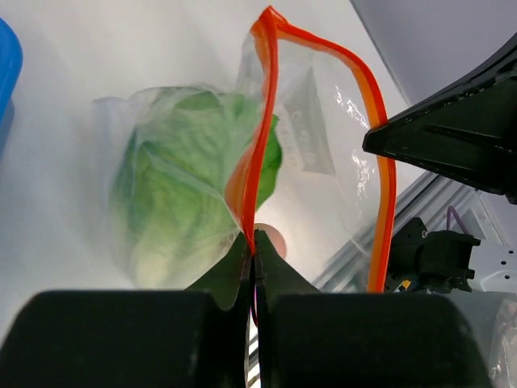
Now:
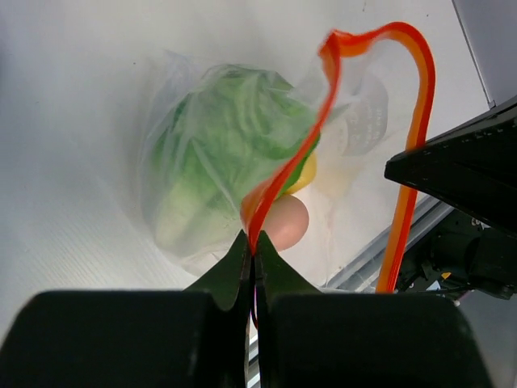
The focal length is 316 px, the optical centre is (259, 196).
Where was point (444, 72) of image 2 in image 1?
hidden
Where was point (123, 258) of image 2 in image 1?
[113, 276]
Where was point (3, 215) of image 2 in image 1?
[9, 240]
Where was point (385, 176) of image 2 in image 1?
moved
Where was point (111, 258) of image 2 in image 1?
[101, 276]
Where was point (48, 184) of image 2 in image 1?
[48, 213]
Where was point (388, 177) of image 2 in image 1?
moved
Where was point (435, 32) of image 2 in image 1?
hidden
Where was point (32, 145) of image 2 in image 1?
[37, 181]
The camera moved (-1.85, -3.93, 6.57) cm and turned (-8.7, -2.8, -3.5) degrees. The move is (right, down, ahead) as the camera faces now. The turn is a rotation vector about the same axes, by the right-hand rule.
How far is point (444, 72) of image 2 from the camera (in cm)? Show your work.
Same point in image 1: hidden, so can't triangulate
Depth by eye ≈ 50.5 cm
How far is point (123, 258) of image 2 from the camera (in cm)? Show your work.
Same point in image 1: (113, 276)
Lens distortion: small
Corrected for the turn = (113, 276) rotated by (8.7, 2.8, 3.5) degrees = (132, 217)
Shift in y = 217 - 258 = -41 px
Pixels from centre = 217 - 196 = 21 px
Depth = (focal length × move down - pixels from centre × move ahead) / shift = (316 × (-3.93) - 21 × 6.57) / (-41) = (-1241.88 - 137.97) / (-41) = -1379.85 / (-41) = 33.7 cm
